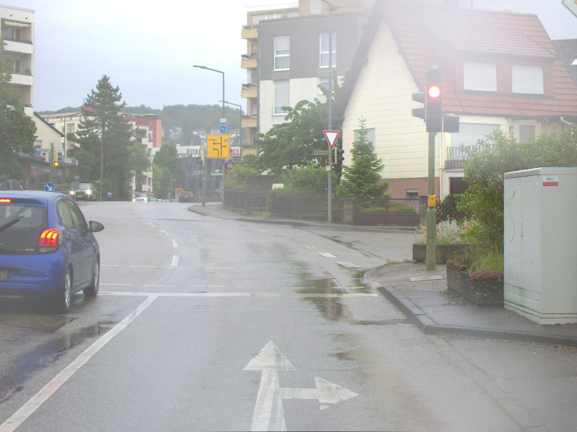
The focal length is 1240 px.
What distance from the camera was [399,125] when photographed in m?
51.0

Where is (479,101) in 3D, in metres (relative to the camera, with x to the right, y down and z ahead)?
(7.54, -4.48, 48.64)

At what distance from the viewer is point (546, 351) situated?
443 inches

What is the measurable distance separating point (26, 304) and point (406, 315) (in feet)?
14.4

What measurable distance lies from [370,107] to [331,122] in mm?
3913

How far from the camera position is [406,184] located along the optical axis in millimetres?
50529

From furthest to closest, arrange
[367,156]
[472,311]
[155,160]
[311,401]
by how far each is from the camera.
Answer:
1. [155,160]
2. [367,156]
3. [472,311]
4. [311,401]

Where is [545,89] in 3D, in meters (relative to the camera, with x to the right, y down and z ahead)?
(10.60, -5.18, 50.81)

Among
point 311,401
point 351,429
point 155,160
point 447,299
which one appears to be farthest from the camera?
point 155,160

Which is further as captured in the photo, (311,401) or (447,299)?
(447,299)

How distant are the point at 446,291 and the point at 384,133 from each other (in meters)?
36.2

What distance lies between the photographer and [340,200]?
154 feet

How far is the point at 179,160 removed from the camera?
254ft

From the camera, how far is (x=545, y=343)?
1128 centimetres

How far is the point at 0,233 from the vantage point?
14.3 m

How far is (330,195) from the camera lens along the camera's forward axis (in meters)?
51.6

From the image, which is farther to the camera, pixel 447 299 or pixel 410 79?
pixel 410 79

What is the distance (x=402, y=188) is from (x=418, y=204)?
3.37 meters

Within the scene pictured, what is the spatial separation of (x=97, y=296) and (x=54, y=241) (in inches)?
100

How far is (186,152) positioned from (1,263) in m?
63.5

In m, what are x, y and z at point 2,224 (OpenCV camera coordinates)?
(-3.29, 0.09, 14.23)

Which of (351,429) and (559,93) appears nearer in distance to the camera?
(351,429)

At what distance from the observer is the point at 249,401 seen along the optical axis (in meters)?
8.72
